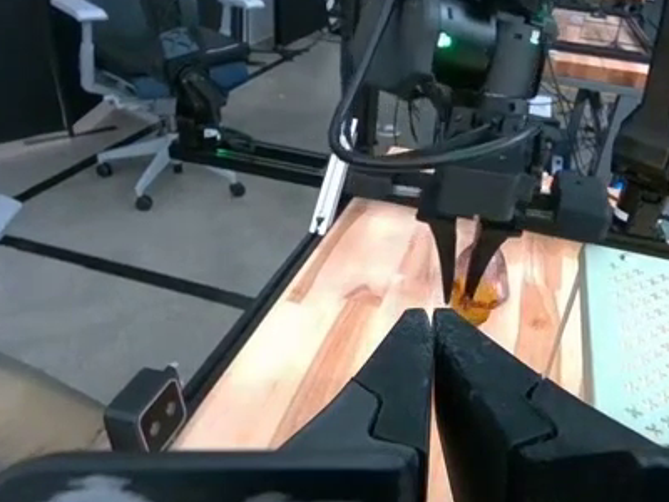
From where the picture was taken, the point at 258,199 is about 2.38 meters away.
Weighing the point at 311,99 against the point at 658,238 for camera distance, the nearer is the point at 658,238.
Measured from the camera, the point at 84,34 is 2.10 meters away.
